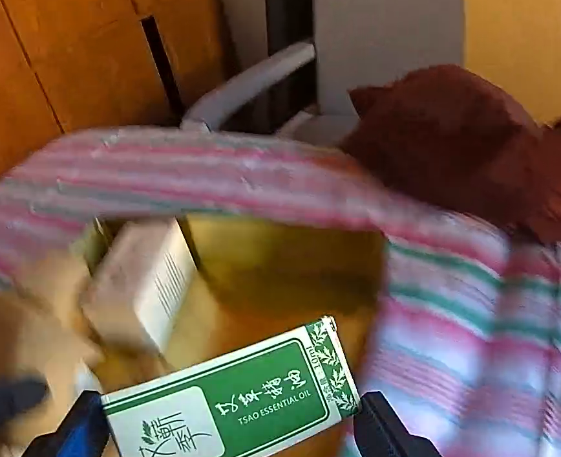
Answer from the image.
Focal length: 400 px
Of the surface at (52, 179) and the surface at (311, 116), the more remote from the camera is the surface at (311, 116).
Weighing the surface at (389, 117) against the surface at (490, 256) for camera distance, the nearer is the surface at (490, 256).
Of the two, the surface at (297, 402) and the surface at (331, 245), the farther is the surface at (331, 245).
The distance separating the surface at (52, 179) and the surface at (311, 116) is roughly 678 millimetres.
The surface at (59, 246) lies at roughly 429 millimetres from the camera.
